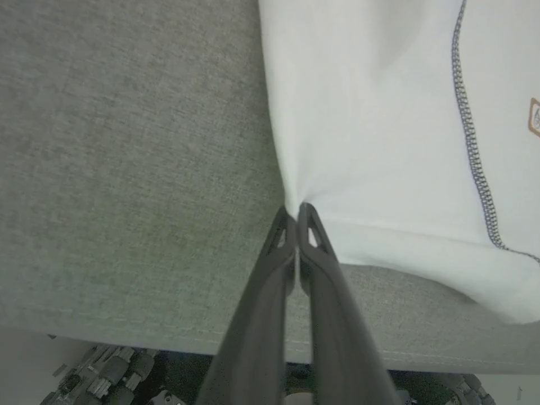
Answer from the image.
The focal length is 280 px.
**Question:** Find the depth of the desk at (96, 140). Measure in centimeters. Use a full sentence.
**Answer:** The z-distance from the camera to the desk at (96, 140) is 9.6 cm.

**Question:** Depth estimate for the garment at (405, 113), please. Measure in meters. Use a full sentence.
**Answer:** Seen from the camera, the garment at (405, 113) lies at a depth of 0.130 m.

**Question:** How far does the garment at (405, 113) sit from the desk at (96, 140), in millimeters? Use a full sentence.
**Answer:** The straight-line distance between the desk at (96, 140) and the garment at (405, 113) is 133 mm.

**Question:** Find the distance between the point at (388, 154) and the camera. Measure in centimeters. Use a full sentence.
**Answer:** Looking through the camera, the point at (388, 154) is about 12.9 cm away.

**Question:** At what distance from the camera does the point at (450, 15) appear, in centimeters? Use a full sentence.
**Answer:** The camera sees the point at (450, 15) at a depth of 12.8 cm.

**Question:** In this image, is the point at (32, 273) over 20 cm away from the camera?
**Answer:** no

